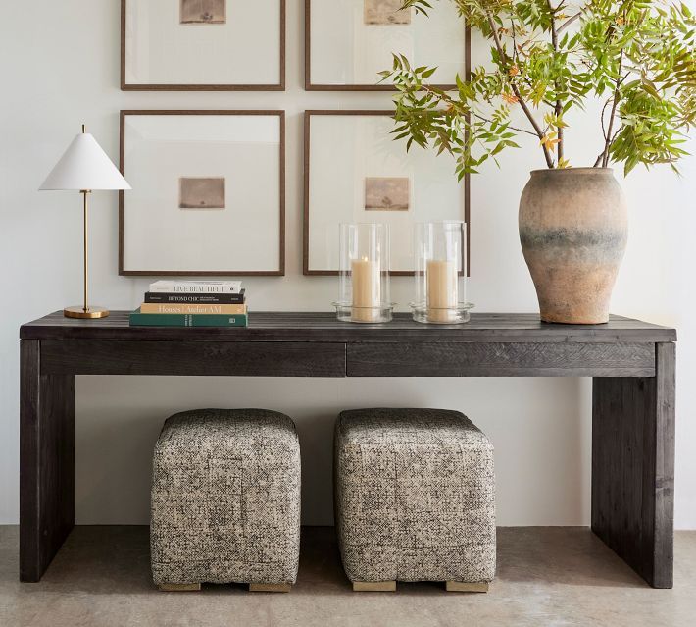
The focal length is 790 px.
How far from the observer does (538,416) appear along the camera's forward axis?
8.71 feet

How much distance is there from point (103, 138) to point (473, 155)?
122 centimetres

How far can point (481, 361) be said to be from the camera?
2.13 meters

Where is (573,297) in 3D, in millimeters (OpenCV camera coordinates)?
(642, -45, 2230)

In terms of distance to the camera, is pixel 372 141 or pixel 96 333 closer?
pixel 96 333

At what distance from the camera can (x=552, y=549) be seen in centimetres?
245

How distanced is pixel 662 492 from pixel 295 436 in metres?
1.02

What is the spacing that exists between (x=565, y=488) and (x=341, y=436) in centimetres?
91

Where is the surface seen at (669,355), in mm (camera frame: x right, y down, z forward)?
(873, 115, 2135)

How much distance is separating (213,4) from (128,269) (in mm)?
903

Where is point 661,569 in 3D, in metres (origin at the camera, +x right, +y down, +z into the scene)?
(0.87, 0.71, 2.18)

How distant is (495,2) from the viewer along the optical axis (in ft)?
7.79

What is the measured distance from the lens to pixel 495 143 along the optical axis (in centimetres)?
261

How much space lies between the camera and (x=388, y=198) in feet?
8.47

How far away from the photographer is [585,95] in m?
2.35

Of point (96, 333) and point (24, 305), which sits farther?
point (24, 305)

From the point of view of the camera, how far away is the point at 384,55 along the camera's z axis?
2553 millimetres

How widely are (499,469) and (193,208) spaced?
134cm

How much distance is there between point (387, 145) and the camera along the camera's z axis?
257 centimetres

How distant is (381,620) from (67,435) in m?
1.19
